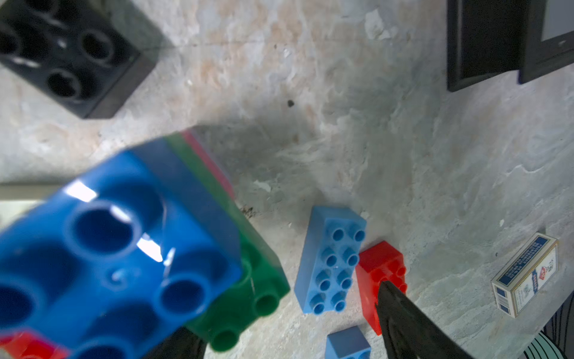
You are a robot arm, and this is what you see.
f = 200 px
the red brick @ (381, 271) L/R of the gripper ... right
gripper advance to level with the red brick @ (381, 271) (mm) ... 40
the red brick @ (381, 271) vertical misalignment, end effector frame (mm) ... down 34
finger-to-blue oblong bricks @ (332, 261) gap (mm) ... 38
